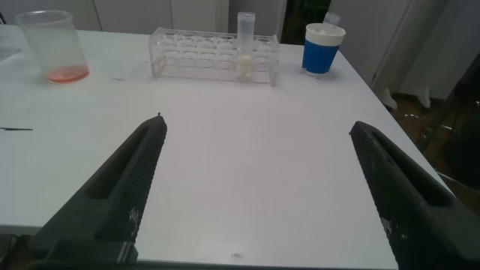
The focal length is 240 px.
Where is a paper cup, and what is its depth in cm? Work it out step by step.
Location: (324, 40)
Edge pixels: (304, 47), (336, 51)
Apparent span = √((336 − 304)² + (51 − 47)²) = 32 px
Actual span ≈ 6.1 cm
Distance from the camera = focal length × actual span / apparent span = 240 × 6.1 / 32 = 45.8 cm
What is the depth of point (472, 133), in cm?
119.5
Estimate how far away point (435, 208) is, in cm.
6.9
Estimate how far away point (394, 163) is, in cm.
8.6
